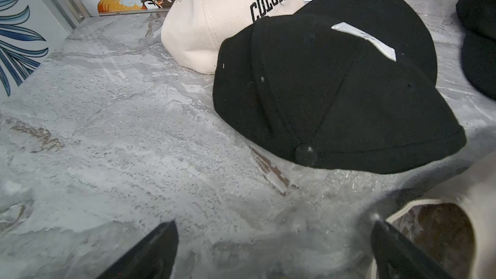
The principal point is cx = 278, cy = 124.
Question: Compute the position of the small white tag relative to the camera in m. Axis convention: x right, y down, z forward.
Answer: (0.049, -0.061, 0.152)

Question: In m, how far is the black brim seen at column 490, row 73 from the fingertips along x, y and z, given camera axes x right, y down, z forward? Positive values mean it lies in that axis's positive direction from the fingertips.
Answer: (0.236, -0.094, 0.133)

